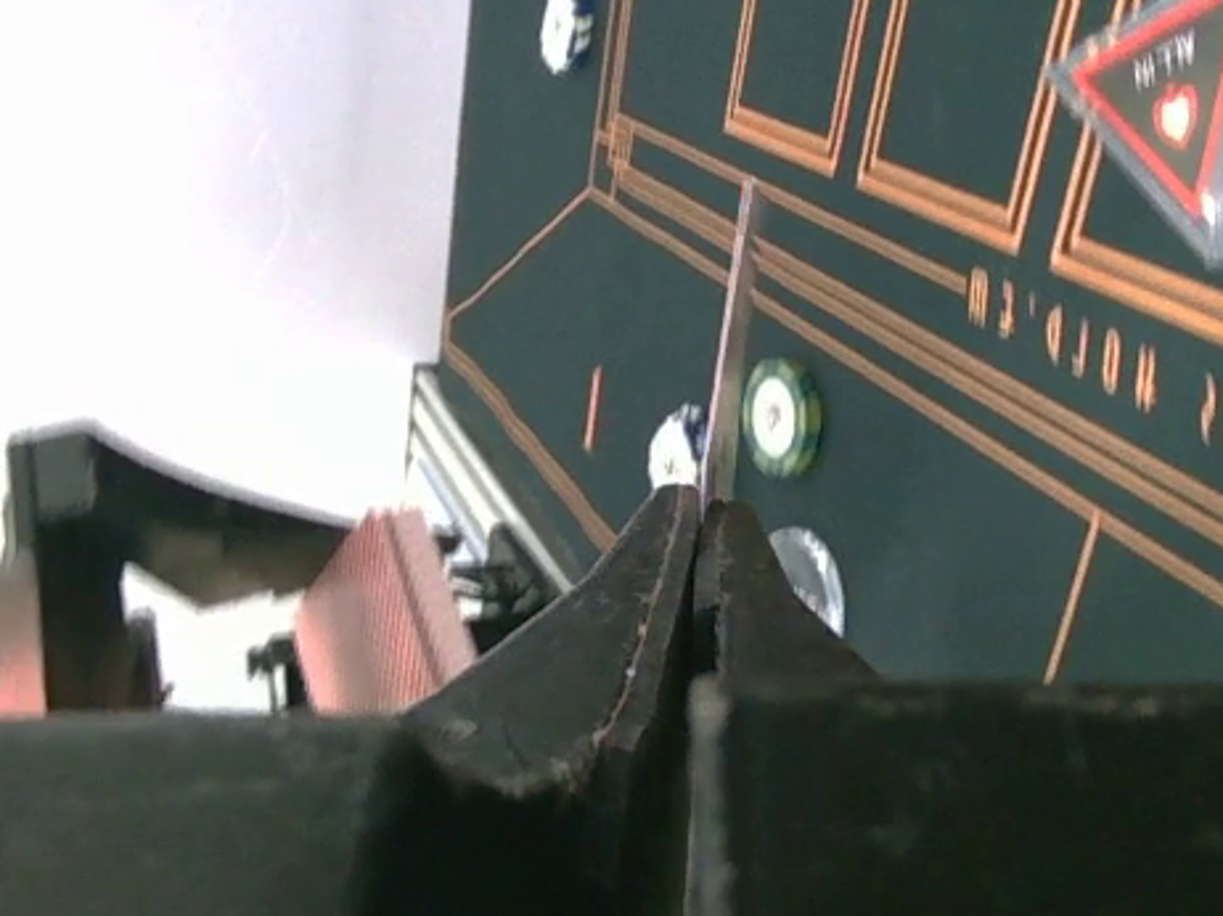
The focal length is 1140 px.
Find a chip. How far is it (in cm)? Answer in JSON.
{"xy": [779, 385], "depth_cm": 40.7}
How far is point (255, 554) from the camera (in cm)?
29.3
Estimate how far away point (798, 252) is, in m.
0.41
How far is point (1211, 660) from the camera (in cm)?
26.4
